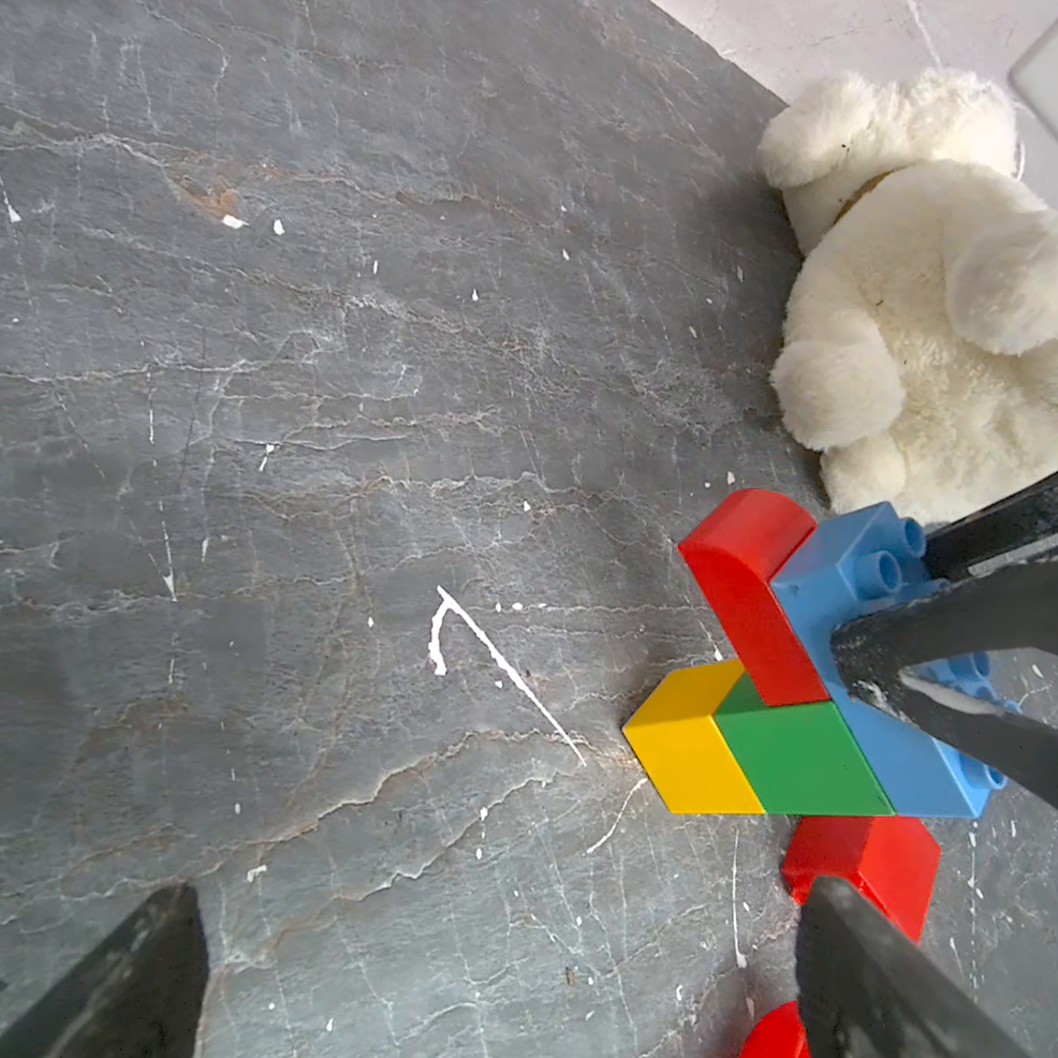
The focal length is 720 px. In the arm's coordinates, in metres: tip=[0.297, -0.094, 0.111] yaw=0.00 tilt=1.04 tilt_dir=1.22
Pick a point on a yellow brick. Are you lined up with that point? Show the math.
Yellow brick: at (687, 744)
Spot straight below the gripper: (290, 926)
Offset right in the image ≈ 0.108 m
Offset up in the image ≈ 0.046 m
Image right, in the arm's axes = (cos(yaw), sin(yaw)) = (cos(0.00), sin(0.00)) = (1.000, 0.000)
Image up, in the arm's axes = (-sin(yaw), cos(yaw)) = (0.000, 1.000)
Move = offset right * image right + offset up * image up = 0.108 * (1.000, 0.000) + 0.046 * (0.000, 1.000) = (0.108, 0.046) m
Target = tip + move = (0.297, -0.094) + (0.108, 0.046) = (0.405, -0.048) m
Distance to move = sqrt(0.108^2 + 0.046^2) = 0.117 m
Lined up (within 0.02 m)? 0.117 >= 0.02, so no
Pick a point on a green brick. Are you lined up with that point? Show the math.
Green brick: at (801, 760)
Spot straight below the gripper: (290, 926)
Offset right in the image ≈ 0.113 m
Offset up in the image ≈ 0.036 m
Image right, in the arm's axes = (cos(yaw), sin(yaw)) = (cos(0.00), sin(0.00)) = (1.000, 0.000)
Image up, in the arm's axes = (-sin(yaw), cos(yaw)) = (0.000, 1.000)
Move = offset right * image right + offset up * image up = 0.113 * (1.000, 0.000) + 0.036 * (0.000, 1.000) = (0.113, 0.036) m
Target = tip + move = (0.297, -0.094) + (0.113, 0.036) = (0.410, -0.058) m
Distance to move = sqrt(0.113^2 + 0.036^2) = 0.119 m
Lined up (within 0.02 m)? 0.119 >= 0.02, so no
